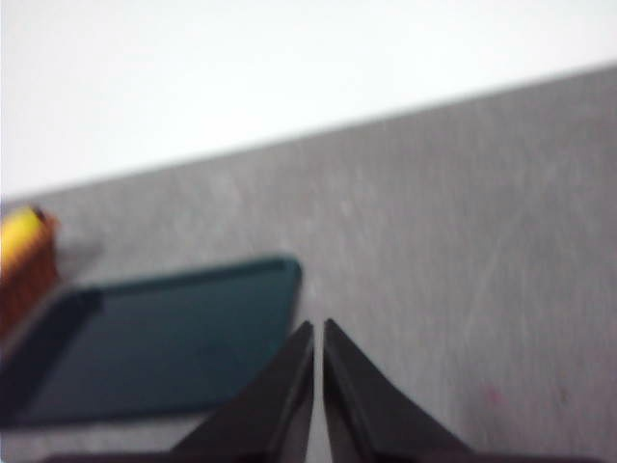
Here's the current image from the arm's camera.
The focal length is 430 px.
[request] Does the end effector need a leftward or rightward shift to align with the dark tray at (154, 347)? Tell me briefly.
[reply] Left, that's it.
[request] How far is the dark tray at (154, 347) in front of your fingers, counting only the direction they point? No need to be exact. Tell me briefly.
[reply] 8 inches forward.
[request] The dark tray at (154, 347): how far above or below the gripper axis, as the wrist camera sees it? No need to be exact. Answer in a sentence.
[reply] Move 6 inches down.
